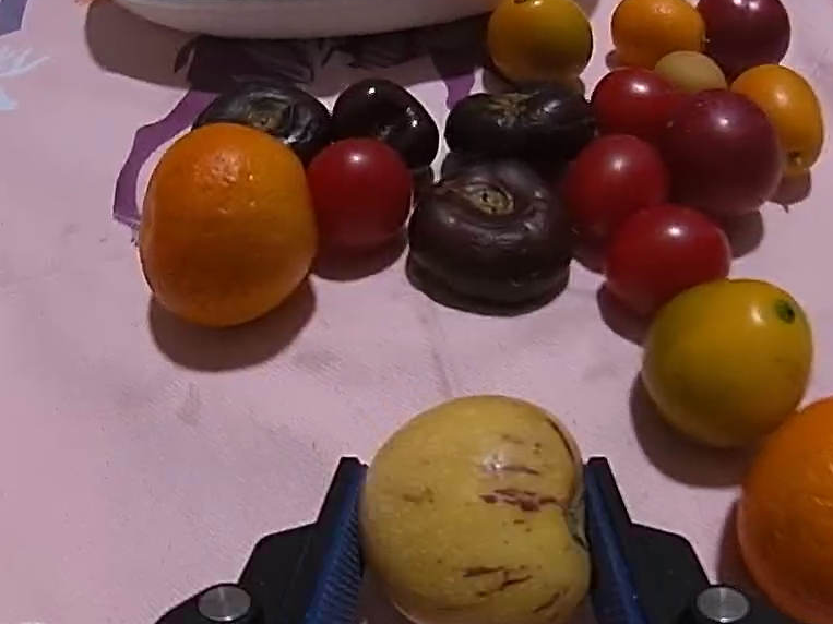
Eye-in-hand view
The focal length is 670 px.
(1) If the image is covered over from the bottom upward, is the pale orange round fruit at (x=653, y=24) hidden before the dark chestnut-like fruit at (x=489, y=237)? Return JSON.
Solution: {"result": "no"}
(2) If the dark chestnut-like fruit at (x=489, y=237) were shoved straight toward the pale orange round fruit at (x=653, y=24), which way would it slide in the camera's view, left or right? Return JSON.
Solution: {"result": "right"}
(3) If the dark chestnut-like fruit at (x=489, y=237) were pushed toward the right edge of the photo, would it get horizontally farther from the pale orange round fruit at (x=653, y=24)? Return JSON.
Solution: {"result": "no"}
